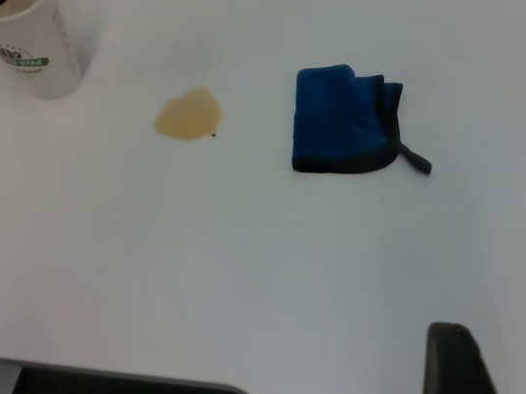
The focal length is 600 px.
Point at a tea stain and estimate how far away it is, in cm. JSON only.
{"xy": [190, 114], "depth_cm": 61.4}
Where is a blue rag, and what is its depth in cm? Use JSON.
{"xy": [343, 120], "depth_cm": 59.0}
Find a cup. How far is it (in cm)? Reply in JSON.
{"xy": [36, 47], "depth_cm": 56.5}
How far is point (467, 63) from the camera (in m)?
0.644
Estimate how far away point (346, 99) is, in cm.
60.3
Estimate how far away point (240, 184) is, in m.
0.567
